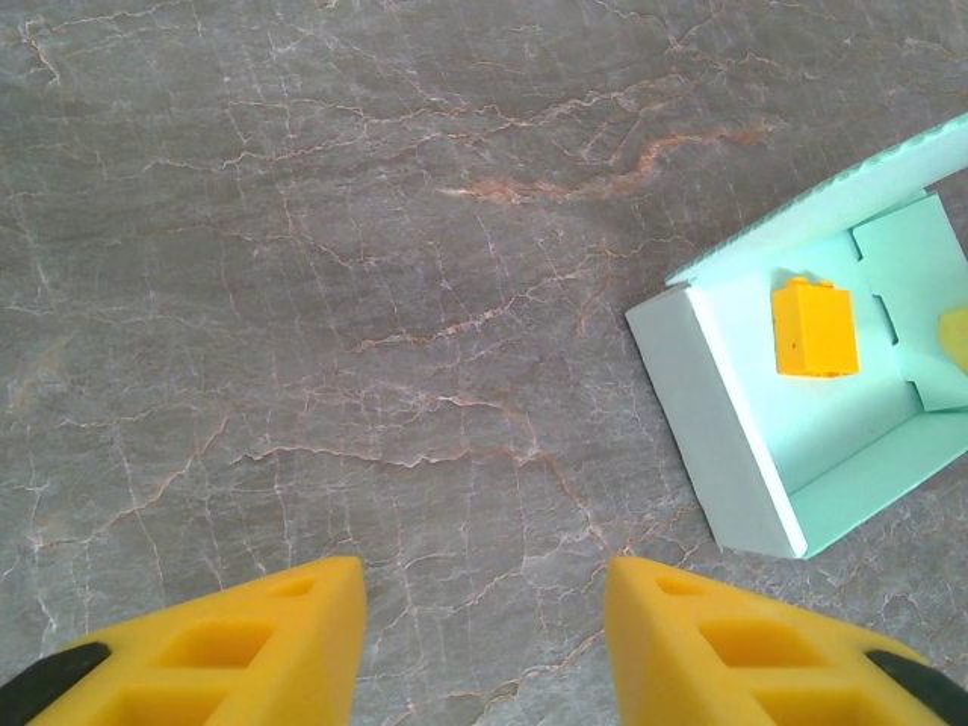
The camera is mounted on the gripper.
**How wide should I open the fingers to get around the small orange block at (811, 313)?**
It measures about 3.5cm.

